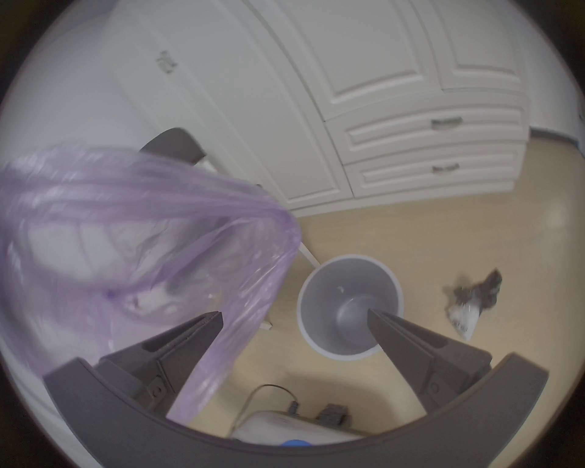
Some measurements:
[request] distance camera the point at 343,276
(A) 73.0 in (B) 34.3 in (C) 16.2 in (D) 7.6 in
[reply] C
[request] Checking: how far is the point at 325,359 from the point at 343,276?
(A) 11.8 in (B) 52.7 in (C) 24.9 in
[reply] A
[request] between the point at 268,115 and the point at 284,185 which is further from camera
(A) the point at 268,115 (B) the point at 284,185
[reply] B
[request] need distance the point at 294,100 to the point at 340,333
(A) 30.8 in (B) 18.2 in
[reply] A
